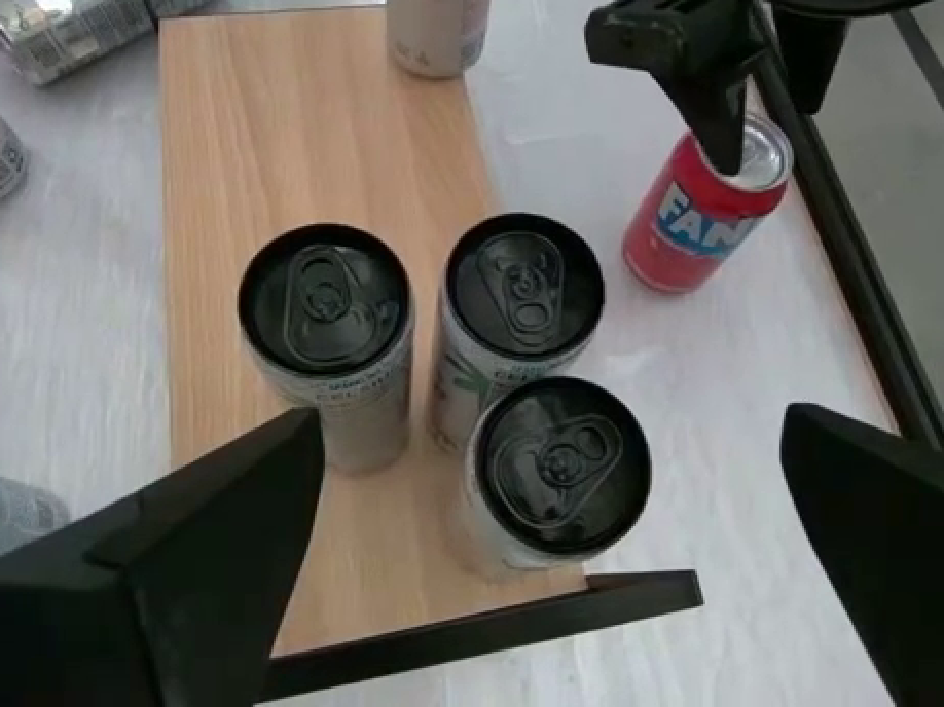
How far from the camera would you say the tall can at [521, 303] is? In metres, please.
0.221 m.
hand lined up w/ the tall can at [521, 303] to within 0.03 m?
Yes.
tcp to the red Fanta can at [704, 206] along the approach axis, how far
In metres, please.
0.269 m.
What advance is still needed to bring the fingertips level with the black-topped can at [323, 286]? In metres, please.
0.111 m.
